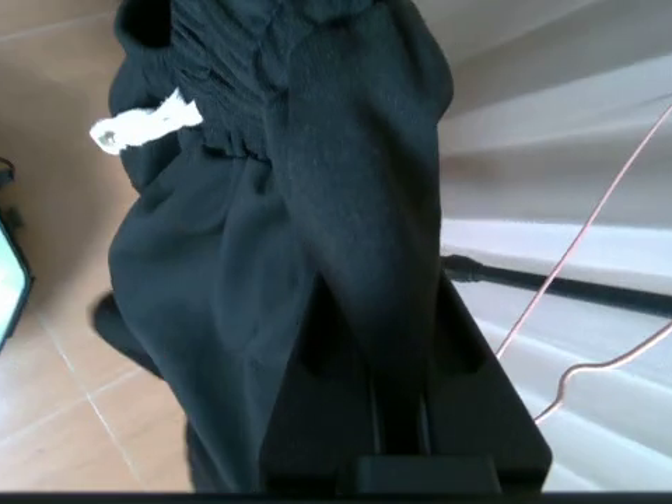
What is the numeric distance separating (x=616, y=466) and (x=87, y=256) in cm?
121.6

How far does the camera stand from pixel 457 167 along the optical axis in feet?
2.888

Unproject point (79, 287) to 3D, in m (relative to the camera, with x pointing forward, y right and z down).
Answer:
(1.120, -0.634, 0.088)

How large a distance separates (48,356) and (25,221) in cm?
33.0

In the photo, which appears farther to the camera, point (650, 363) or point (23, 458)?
point (23, 458)

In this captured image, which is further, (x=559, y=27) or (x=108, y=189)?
(x=108, y=189)

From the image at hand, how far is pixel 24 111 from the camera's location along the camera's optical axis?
1038mm

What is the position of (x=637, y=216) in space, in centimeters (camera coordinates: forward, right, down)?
(53.0, 36.0, -4.3)

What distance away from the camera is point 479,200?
2.619 feet

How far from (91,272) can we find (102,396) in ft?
1.071

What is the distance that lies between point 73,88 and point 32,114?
0.353ft

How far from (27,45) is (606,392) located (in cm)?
137.9

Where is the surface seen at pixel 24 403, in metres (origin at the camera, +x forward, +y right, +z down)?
(1.093, -0.753, 0.368)

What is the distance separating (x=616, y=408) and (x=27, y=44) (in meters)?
1.401

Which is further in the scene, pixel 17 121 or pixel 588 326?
pixel 17 121

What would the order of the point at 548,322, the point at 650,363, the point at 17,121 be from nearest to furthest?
the point at 650,363, the point at 548,322, the point at 17,121

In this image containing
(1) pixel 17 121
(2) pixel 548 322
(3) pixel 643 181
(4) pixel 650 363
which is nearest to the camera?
(3) pixel 643 181

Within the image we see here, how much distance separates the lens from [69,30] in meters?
1.062

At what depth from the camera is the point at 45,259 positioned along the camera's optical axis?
1083 millimetres

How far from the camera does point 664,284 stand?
1.756 feet

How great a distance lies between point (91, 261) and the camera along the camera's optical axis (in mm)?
1127

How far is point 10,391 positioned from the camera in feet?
3.535

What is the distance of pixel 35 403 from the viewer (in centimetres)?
110.3
